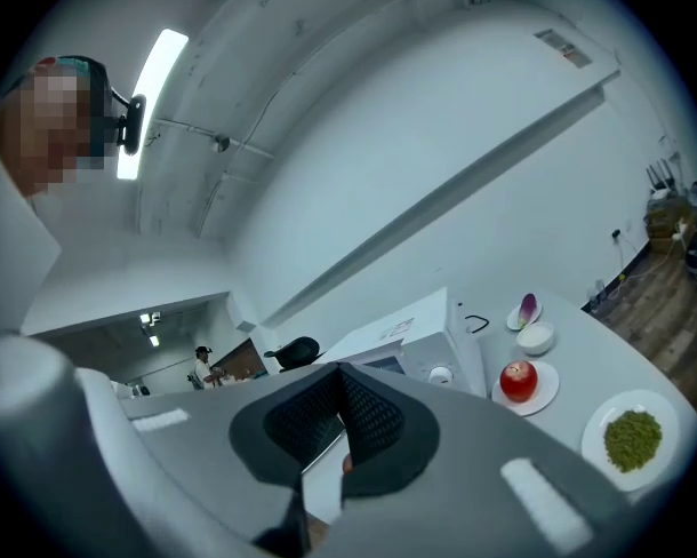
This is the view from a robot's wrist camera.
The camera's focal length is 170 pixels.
- What distance separates the spot at pixel x=361, y=261 from the camera (cm)? Format: JSON
- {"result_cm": 155}
- checking depth order, the spot at pixel x=346, y=190 or the spot at pixel x=243, y=238 nearer the camera? Format: JSON
- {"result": "spot at pixel x=346, y=190"}
- Relative to the camera, is the spot at pixel x=437, y=180 nearer than the spot at pixel x=367, y=218? Format: JSON
- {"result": true}
